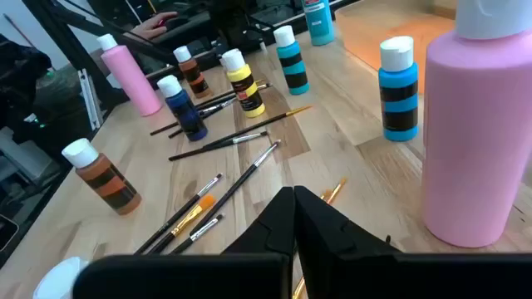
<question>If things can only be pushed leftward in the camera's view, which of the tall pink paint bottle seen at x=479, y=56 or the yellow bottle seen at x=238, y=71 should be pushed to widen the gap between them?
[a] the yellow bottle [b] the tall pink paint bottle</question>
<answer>a</answer>
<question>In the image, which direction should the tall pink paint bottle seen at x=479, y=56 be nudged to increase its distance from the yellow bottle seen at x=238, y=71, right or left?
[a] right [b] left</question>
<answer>a</answer>
